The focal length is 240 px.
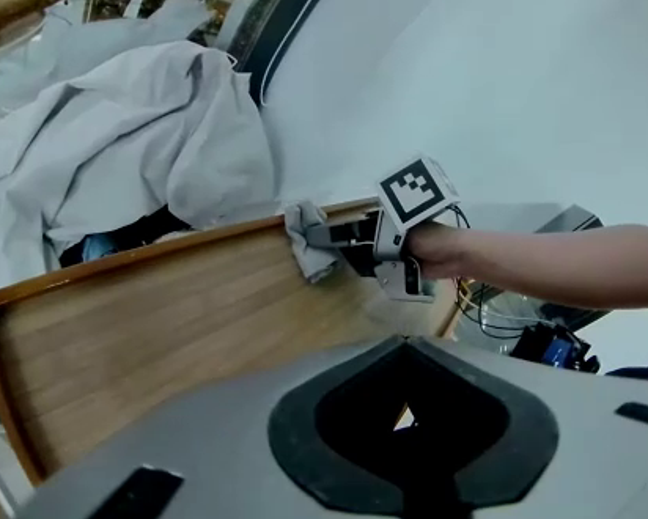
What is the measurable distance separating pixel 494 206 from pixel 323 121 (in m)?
1.096

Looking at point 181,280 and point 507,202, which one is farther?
point 507,202

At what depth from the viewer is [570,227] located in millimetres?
585

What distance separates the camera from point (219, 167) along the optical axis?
1.251 feet

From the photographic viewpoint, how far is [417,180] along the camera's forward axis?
21.6 centimetres

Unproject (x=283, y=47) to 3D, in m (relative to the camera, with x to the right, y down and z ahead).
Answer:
(-0.124, -0.464, 0.429)

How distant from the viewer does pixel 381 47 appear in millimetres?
296

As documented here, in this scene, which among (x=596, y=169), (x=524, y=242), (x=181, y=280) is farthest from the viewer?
(x=596, y=169)

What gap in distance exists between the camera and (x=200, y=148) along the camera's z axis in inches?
13.73

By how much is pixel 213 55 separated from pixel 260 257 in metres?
0.351

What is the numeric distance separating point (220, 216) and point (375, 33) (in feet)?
1.363

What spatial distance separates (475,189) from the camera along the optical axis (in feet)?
3.492

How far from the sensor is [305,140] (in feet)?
1.600

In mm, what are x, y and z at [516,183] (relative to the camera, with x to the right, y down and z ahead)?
(965, -376, 901)

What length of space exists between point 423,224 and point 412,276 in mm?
62

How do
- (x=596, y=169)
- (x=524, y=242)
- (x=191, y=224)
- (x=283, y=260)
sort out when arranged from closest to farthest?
(x=524, y=242) → (x=283, y=260) → (x=191, y=224) → (x=596, y=169)

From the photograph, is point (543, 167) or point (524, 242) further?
point (543, 167)

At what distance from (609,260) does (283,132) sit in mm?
618

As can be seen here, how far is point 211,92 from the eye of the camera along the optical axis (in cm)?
34.3

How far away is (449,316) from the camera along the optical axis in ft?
1.364

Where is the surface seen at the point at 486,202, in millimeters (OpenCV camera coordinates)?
(867, -299, 1050)

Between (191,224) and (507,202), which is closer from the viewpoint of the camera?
(191,224)

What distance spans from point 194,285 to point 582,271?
1.259 feet
